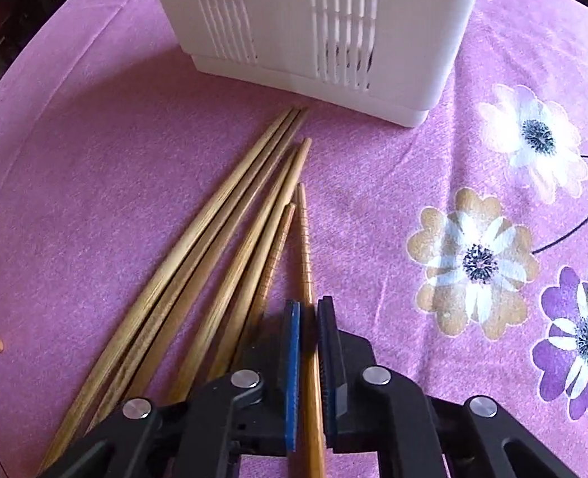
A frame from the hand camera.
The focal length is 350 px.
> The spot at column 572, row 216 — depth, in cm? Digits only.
13.1
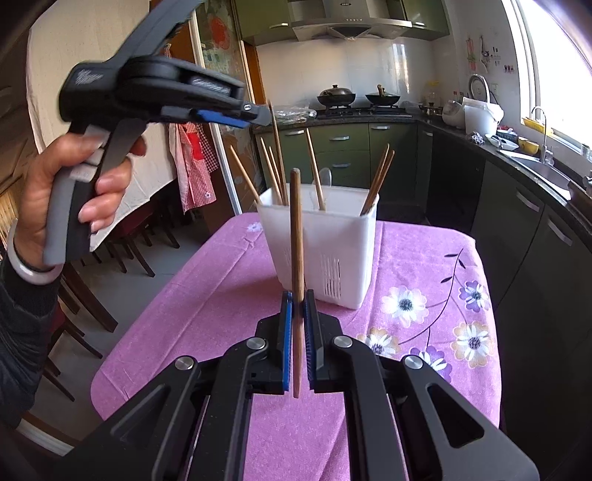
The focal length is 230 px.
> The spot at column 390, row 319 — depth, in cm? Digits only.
28.6
